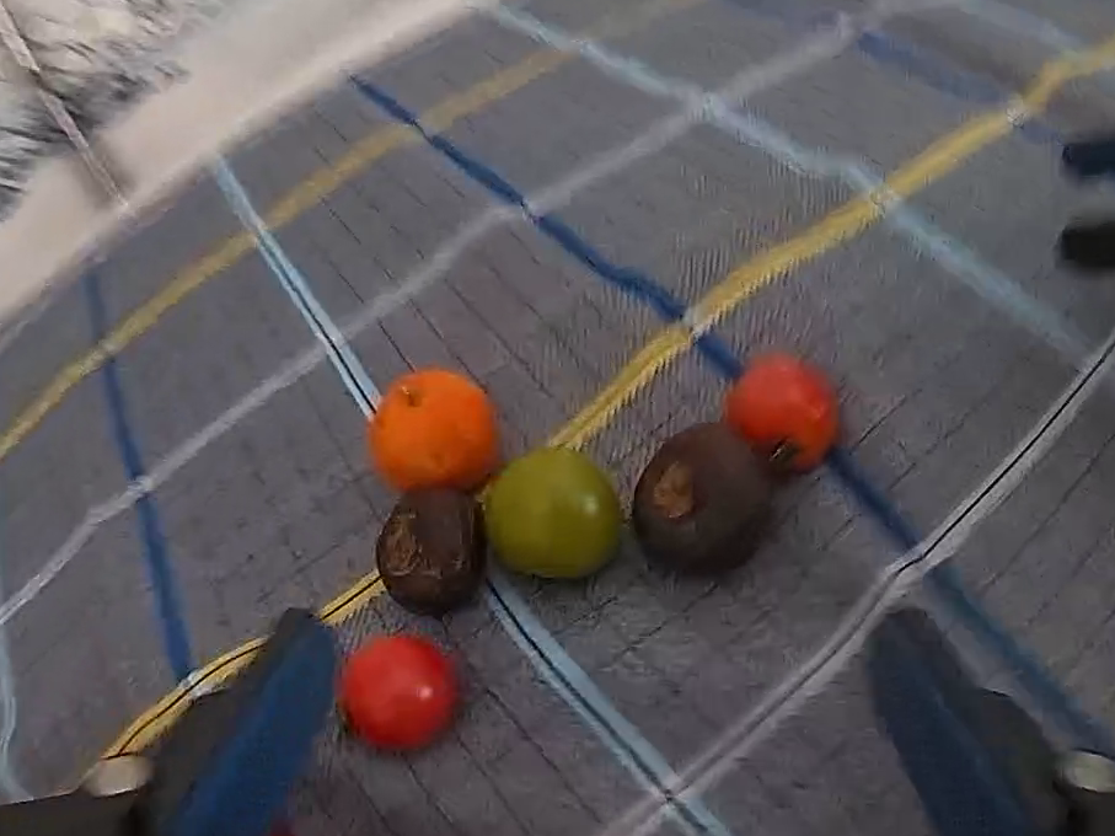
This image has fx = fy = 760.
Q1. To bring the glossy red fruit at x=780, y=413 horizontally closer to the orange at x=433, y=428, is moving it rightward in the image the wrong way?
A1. Yes.

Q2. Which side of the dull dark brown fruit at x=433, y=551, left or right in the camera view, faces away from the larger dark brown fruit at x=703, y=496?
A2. Left.

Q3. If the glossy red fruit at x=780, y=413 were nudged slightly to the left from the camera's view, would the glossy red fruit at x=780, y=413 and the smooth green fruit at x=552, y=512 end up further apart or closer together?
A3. Closer together.

